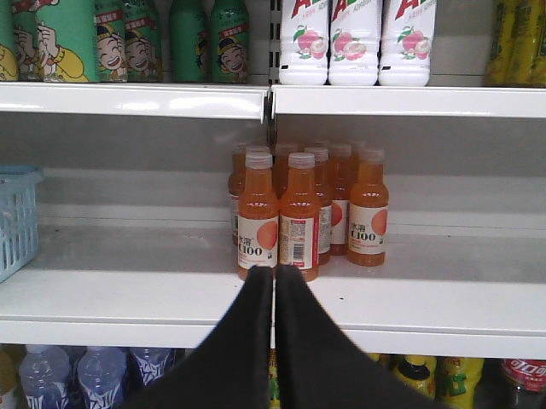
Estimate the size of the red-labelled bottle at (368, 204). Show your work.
Actual size: about 19.5 cm
Edges: (365, 265), (372, 148)
Apparent size = sqrt((372 - 365)^2 + (265 - 148)^2) = 117 px
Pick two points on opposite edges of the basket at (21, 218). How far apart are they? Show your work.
Actual size: about 16.6 cm
Edges: (21, 165), (21, 267)
Apparent size = 267 - 165 = 102 px
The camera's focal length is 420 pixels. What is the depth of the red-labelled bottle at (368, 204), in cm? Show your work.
Distance = focal length * actual size / apparent size = 420 * 19.5 / 117 = 70.0 cm
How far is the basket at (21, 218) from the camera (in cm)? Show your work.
Distance = focal length * actual size / apparent size = 420 * 16.6 / 102 = 68.4 cm
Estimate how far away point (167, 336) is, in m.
0.545
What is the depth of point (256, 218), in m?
0.618
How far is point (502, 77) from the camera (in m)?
0.713
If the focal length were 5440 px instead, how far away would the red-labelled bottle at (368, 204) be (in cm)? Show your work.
Distance = focal length * actual size / apparent size = 5440 * 19.5 / 117 = 906.7 cm
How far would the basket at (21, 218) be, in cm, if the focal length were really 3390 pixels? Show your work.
Distance = focal length * actual size / apparent size = 3390 * 16.6 / 102 = 551.7 cm
